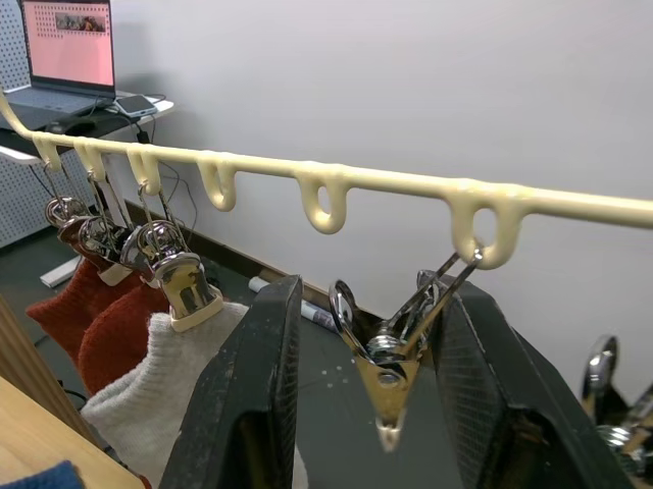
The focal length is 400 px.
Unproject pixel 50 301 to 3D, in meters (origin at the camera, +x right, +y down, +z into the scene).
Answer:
(-0.139, 0.031, 0.196)

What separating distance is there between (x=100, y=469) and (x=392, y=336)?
1.012ft

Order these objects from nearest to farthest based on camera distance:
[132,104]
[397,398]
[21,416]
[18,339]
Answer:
[397,398] < [21,416] < [18,339] < [132,104]

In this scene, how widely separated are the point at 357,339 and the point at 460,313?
2.5cm

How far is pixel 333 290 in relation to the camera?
0.317ft

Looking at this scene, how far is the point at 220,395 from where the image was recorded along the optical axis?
62mm

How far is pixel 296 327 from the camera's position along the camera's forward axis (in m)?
0.08

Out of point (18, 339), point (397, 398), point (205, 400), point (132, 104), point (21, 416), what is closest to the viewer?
point (205, 400)

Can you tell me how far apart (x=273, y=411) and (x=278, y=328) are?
0.02 m

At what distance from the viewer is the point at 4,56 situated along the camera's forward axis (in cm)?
116.8

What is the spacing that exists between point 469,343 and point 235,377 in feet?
0.14

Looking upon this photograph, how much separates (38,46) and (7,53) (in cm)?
24.7

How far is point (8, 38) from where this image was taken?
1163mm

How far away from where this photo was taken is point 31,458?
0.937 ft

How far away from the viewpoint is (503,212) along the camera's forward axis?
8.0 centimetres

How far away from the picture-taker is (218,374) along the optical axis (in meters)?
0.07

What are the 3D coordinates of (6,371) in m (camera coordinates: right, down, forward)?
(-0.355, 0.146, 0.432)

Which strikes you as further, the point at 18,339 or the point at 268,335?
the point at 18,339

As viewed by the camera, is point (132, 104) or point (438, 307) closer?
point (438, 307)

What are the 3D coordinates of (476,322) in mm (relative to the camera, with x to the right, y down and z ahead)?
(28, 15, 74)

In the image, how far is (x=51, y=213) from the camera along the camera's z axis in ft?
0.56

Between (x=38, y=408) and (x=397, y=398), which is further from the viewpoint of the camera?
(x=38, y=408)
